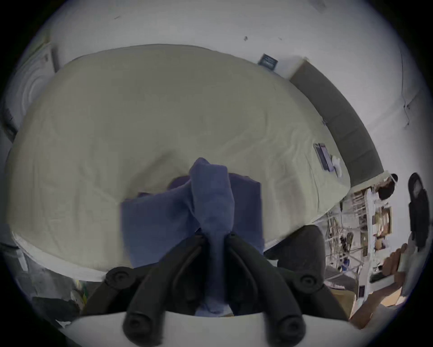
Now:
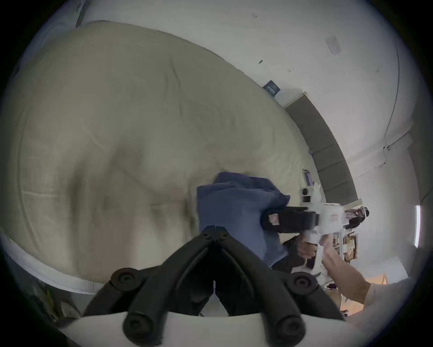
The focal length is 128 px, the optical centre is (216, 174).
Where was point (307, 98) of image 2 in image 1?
[309, 63]
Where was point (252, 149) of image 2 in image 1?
[226, 139]
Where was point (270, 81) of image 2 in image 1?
[264, 55]
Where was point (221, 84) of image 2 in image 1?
[193, 78]
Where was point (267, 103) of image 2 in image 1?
[262, 79]
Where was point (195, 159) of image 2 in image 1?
[151, 169]
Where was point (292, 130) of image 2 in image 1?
[298, 102]
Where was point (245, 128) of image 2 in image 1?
[218, 117]
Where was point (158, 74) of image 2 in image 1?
[121, 98]
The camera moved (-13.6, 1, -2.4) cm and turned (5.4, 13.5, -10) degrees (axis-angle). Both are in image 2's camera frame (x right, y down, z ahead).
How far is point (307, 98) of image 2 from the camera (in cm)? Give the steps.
In image 1: (309, 63)
Lens distortion: too large to triangulate
Estimated depth ≈ 96.2 cm
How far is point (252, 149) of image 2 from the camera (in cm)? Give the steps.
In image 1: (226, 139)
Lens distortion: small
Without the rotation = (226, 139) rotated by (-5.4, -13.5, 10) degrees = (201, 151)
Shift in x = 201 - 252 = -51 px
Pixels from centre = 201 - 216 = -15 px
Depth = (focal length · move right - pixels from centre · move ahead) / shift = (128 · (-13.6) - (-15) · (-2.4)) / (-51) = (-1740.8 - 36) / (-51) = -1776.8 / (-51) = 34.8 cm
